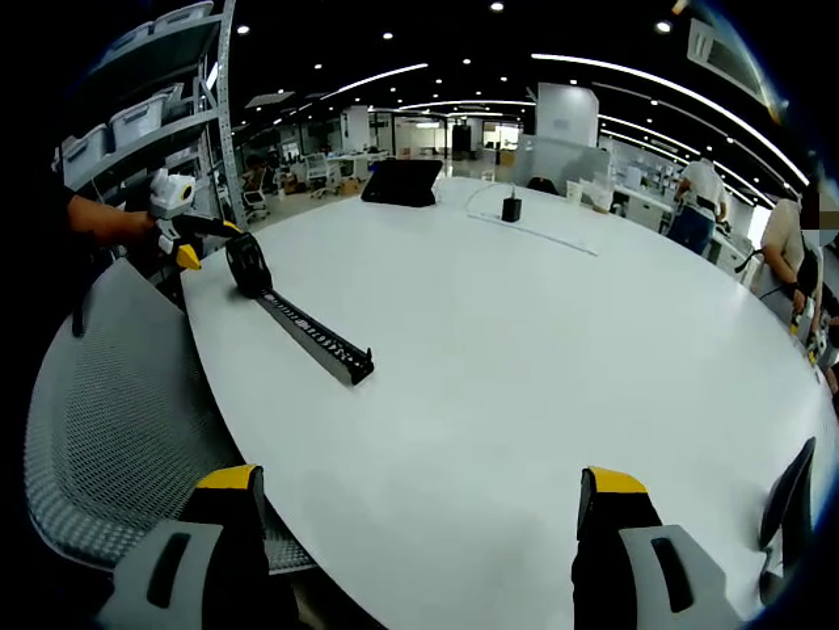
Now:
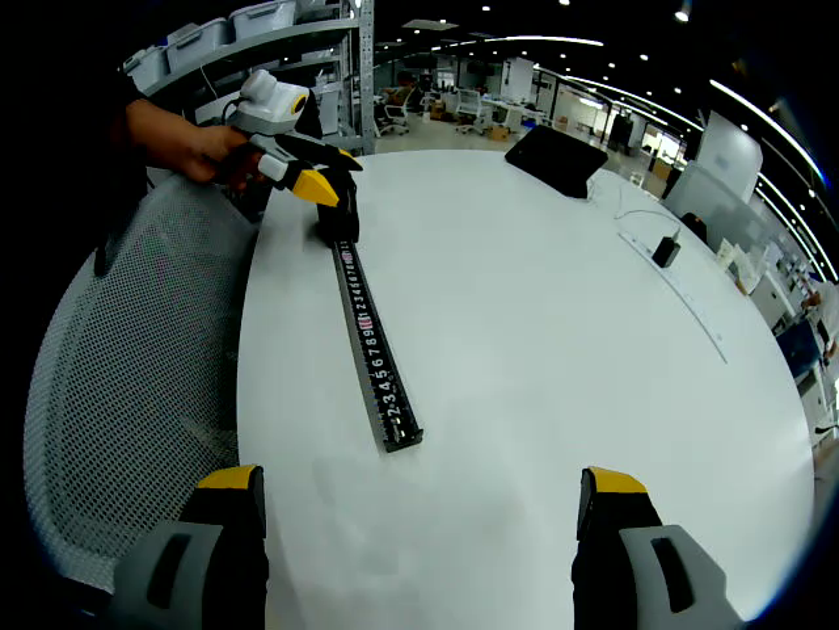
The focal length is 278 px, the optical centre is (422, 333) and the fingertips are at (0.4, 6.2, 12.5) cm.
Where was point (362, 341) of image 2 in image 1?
[308, 334]
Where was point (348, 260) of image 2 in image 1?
[271, 298]
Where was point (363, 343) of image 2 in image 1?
[309, 335]
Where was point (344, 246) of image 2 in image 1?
[264, 292]
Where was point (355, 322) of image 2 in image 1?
[295, 325]
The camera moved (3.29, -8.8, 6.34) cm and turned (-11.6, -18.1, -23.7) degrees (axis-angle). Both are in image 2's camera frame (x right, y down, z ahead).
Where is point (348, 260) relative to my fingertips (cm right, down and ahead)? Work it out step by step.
In image 1: (271, 298)
Lens distortion: too large to triangulate
Depth by eye ≈ 27.4 cm
Right of the camera ≈ -7.7 cm
Down from the camera ≈ -7.5 cm
Offset = (right, down, depth) − fingertips = (-7.7, -7.5, 27.4) − (0.4, 6.2, 12.5) = (-8.1, -13.7, 14.9) cm
Would the fingertips close on that exact spot? no
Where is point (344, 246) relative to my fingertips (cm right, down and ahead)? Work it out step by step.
In image 1: (264, 292)
Lens distortion: too large to triangulate
Depth by eye ≈ 29.1 cm
Right of the camera ≈ -8.7 cm
Down from the camera ≈ -9.7 cm
Offset = (right, down, depth) − fingertips = (-8.7, -9.7, 29.1) − (0.4, 6.2, 12.5) = (-9.1, -15.9, 16.6) cm
Would the fingertips close on that exact spot? no
